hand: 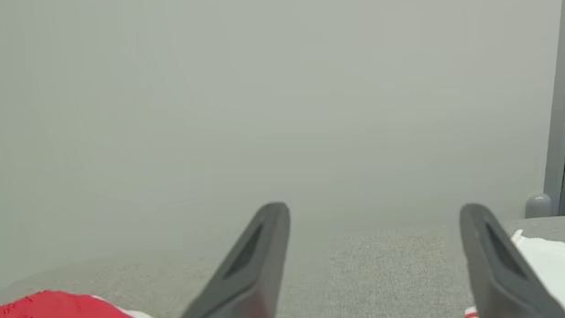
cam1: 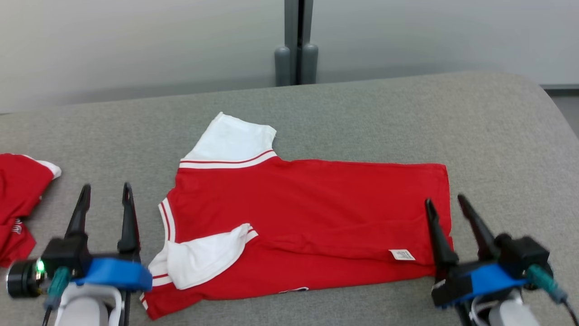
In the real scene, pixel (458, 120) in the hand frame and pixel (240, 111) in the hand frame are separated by 32 cm, point to point.
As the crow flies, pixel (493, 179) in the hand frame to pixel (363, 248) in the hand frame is 37 cm.
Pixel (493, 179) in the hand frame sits 64 cm from the camera.
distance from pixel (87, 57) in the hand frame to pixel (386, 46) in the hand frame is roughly 41 cm
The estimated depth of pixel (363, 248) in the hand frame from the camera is 38 cm.
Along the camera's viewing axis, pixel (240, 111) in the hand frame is 68 cm out.
